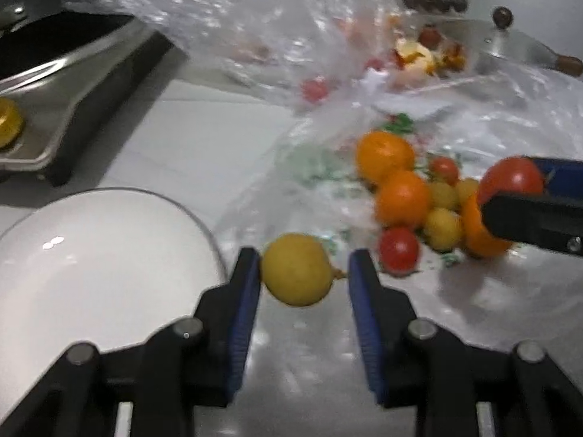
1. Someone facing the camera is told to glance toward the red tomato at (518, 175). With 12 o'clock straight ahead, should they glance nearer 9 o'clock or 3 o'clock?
9 o'clock.
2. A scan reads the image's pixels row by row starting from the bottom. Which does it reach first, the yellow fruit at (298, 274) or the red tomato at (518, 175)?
The yellow fruit.
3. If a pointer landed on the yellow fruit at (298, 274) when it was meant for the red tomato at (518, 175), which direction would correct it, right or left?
Right.
